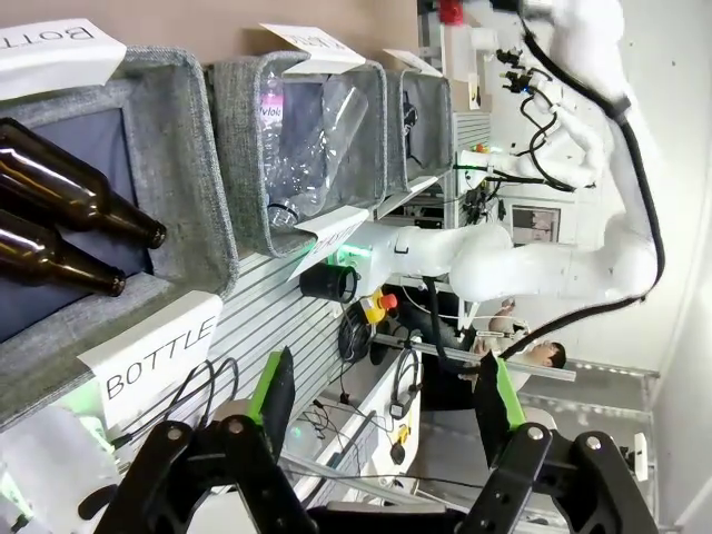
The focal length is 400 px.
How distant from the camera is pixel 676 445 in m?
2.353

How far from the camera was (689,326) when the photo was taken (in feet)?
8.645

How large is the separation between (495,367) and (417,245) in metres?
0.780

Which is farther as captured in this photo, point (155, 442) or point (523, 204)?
point (523, 204)

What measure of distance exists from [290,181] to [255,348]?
37.0cm

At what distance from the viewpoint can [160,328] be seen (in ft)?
0.935

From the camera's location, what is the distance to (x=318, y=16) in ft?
1.804

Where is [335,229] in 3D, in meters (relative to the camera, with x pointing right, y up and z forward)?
(-0.027, 0.056, 0.525)

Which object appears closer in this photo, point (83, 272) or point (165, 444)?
point (165, 444)

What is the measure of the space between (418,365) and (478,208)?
50.16 inches

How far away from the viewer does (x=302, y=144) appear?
542 mm

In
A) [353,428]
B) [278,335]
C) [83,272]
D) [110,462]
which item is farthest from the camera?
[353,428]

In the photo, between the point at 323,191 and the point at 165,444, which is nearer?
the point at 165,444

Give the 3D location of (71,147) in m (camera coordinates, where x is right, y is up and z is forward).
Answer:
(-0.250, 0.110, 0.280)

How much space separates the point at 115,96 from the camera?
29.9 centimetres

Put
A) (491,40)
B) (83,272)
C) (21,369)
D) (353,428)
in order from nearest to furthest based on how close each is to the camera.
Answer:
(21,369), (83,272), (353,428), (491,40)

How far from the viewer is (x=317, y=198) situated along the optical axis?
0.598m

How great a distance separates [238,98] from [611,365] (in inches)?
162.04

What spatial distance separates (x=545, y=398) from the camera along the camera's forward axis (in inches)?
130.09

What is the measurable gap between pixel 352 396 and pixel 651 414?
11.441 ft

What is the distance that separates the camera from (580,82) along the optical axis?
511 millimetres

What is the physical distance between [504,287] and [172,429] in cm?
76.9

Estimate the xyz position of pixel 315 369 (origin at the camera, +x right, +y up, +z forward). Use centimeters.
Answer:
(-10.1, -23.9, 97.1)
